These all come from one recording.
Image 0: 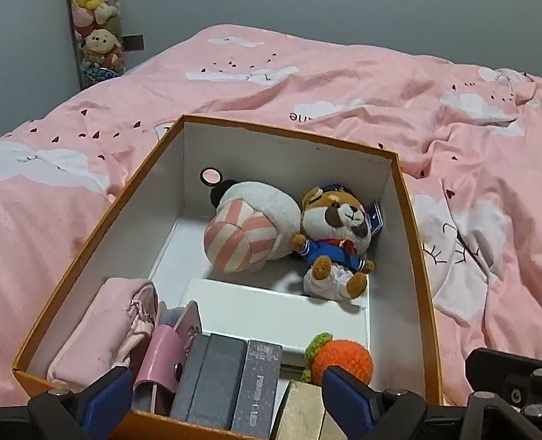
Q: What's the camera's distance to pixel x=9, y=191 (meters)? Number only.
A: 0.299
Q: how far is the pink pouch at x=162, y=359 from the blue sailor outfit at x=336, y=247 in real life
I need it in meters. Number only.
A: 0.195
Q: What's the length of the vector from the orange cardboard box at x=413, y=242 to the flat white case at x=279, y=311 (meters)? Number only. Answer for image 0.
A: 0.122
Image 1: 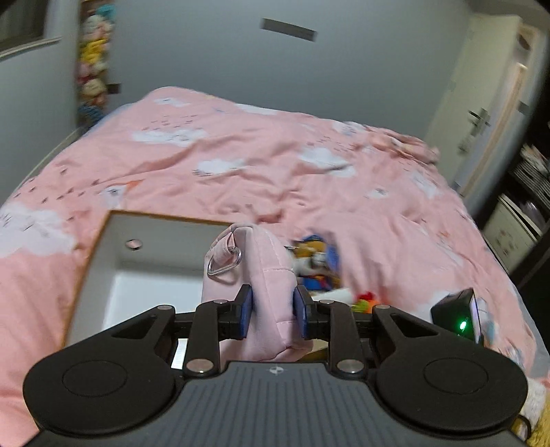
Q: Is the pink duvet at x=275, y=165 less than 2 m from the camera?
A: Yes.
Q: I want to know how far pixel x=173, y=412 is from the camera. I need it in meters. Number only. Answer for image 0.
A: 0.194
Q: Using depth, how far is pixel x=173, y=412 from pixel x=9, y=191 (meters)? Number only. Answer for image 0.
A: 0.246
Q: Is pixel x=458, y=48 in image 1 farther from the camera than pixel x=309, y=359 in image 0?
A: Yes.
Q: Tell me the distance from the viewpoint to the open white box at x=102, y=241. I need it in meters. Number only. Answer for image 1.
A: 0.303
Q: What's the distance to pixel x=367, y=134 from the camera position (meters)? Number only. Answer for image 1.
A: 1.145
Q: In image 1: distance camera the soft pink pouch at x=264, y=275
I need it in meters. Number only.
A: 0.146
